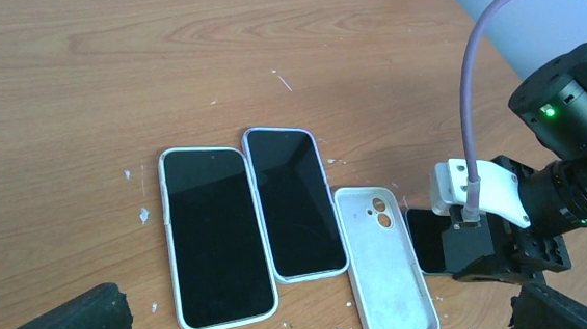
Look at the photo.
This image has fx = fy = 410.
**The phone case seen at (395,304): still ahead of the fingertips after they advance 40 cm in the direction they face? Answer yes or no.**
No

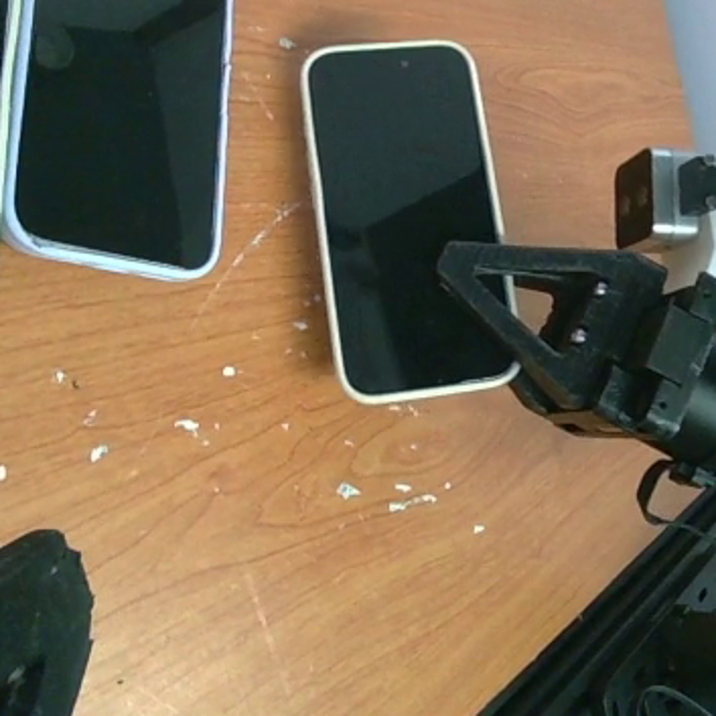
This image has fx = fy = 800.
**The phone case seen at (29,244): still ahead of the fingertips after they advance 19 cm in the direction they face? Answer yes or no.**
No

